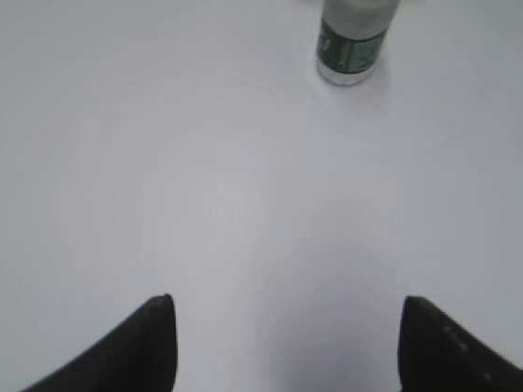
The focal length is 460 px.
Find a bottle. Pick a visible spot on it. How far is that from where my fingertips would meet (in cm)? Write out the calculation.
Where the fingertips would meet: pixel (285, 327), depth ≈ 12.0 cm
Bottle: pixel (354, 28), depth ≈ 36.1 cm
Forward = object depth − fingertip depth = 36.1 − 12.0 = 24.1 cm
Right of the fingertips ≈ 5.8 cm
Down from the fingertips ≈ -17.2 cm
Total distance = √(forward² + right² + down²) = √(24.1² + 5.8² + (-17.2)²) = 30.2 cm
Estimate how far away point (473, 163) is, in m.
0.423
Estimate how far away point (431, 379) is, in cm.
9.7
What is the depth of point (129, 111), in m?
0.438
